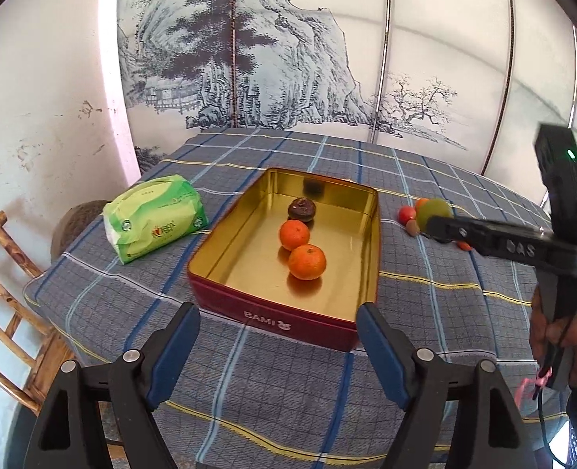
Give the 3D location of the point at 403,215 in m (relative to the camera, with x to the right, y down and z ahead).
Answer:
(0.185, -0.031, 0.361)

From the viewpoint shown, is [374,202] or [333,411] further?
[374,202]

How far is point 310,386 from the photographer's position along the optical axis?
0.586 ft

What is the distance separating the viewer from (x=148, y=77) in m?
0.670

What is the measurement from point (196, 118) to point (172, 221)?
69.2 cm

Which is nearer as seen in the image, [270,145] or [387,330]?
[387,330]

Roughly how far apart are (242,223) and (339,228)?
0.139 m

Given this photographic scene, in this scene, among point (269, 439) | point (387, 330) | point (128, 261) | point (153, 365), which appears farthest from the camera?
point (128, 261)

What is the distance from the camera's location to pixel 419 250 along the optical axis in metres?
0.323

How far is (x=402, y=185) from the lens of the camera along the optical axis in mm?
478

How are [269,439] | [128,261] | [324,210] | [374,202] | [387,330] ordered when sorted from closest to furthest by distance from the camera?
[387,330] → [269,439] → [128,261] → [374,202] → [324,210]

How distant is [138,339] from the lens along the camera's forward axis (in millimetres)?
190

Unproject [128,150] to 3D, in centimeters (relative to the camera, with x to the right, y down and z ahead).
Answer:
(-72.1, -38.8, 88.4)

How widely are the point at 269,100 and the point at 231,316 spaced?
74.9 cm

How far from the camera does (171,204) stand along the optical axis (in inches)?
11.36

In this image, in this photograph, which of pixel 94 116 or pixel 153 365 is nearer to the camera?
pixel 153 365

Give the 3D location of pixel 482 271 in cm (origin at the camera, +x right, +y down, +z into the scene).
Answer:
(31.2, 5.6, 29.4)

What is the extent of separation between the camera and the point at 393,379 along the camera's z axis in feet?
0.221

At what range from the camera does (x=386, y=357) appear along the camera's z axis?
76mm

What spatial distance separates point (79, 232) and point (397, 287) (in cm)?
95.7

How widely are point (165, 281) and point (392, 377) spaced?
25.6 centimetres

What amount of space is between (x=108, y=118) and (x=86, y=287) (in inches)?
36.73

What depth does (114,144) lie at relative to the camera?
830 millimetres
